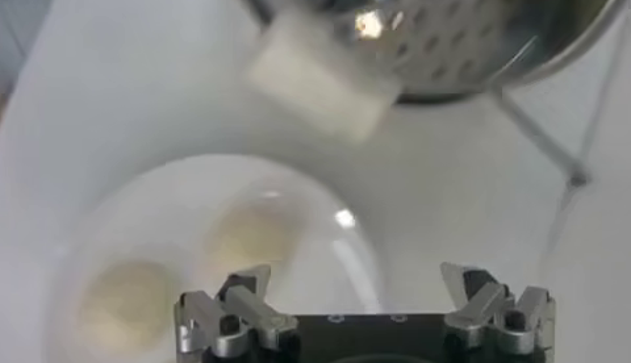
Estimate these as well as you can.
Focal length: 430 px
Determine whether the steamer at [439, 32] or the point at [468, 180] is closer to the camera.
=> The steamer at [439, 32].
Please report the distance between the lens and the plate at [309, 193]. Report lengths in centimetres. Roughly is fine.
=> 43 centimetres.
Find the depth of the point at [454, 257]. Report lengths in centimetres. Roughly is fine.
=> 49 centimetres.
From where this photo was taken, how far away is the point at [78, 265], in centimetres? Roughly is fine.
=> 39 centimetres.
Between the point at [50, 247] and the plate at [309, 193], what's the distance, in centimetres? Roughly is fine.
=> 24 centimetres.
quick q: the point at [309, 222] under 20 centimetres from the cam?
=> No.
